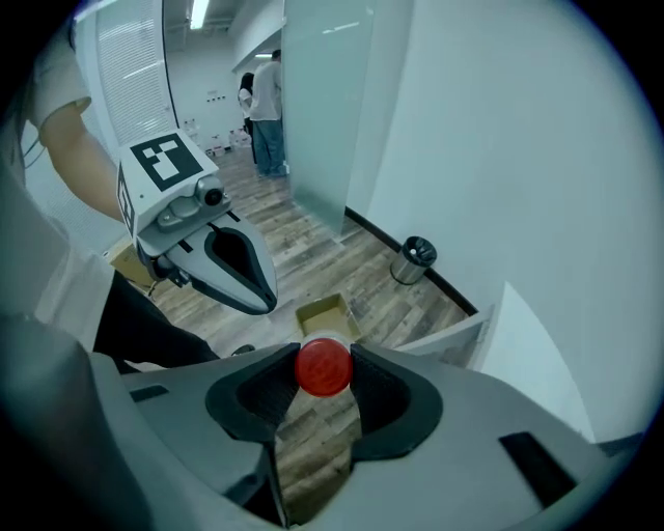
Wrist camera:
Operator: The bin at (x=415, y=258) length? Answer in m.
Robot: 0.377
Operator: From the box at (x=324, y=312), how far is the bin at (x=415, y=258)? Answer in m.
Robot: 0.680
